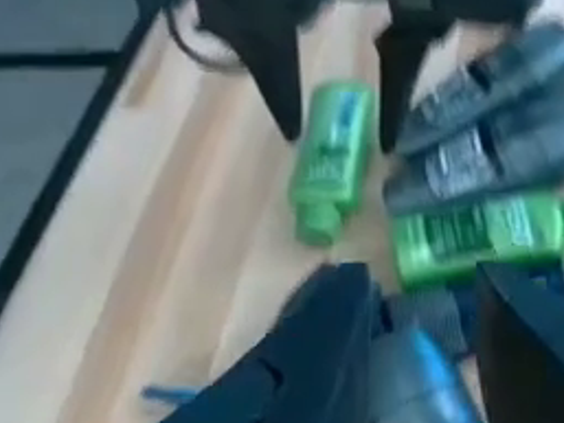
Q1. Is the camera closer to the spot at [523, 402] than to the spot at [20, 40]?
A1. yes

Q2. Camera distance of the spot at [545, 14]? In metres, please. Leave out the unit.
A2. 0.422

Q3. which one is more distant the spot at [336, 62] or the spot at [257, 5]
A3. spot at [336, 62]

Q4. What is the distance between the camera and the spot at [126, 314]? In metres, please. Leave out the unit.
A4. 0.400

